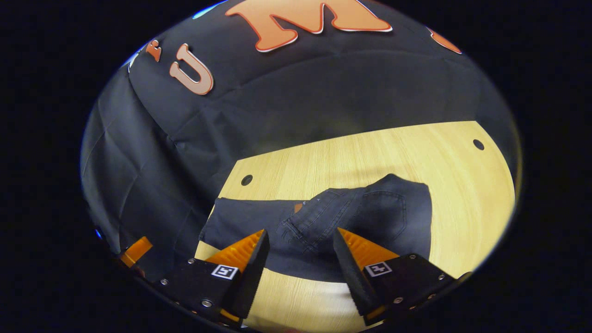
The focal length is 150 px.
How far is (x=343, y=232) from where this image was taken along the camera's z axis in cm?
13.1

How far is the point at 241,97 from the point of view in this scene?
43.9 cm

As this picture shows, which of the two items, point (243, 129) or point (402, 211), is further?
point (243, 129)

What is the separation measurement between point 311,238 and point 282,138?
0.429 metres

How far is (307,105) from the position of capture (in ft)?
1.360

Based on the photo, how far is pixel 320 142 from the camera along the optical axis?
1.681ft

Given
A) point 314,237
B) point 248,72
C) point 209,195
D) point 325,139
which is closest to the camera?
point 314,237

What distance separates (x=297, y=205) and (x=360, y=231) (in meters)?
0.176

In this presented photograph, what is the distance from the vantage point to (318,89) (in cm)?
35.7

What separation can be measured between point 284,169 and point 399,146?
0.378 metres

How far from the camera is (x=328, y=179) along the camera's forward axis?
1.259ft

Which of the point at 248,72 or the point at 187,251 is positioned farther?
the point at 187,251

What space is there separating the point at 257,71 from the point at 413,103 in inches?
18.84

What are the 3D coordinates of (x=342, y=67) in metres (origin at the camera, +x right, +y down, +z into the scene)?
(0.115, -0.298, 0.278)

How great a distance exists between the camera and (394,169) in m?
0.313

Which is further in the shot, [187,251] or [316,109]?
[187,251]

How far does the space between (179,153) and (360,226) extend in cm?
96.0

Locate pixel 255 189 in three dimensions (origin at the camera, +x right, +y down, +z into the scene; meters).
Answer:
(-0.141, 0.074, 0.486)

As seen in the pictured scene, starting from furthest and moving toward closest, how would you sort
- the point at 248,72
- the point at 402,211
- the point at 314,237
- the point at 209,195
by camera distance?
the point at 209,195 → the point at 248,72 → the point at 314,237 → the point at 402,211

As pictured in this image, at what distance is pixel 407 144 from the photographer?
0.342 meters

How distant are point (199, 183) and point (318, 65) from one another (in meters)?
0.989

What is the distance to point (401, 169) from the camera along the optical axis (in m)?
0.303

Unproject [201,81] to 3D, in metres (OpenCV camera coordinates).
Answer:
(-0.385, -0.407, 0.401)
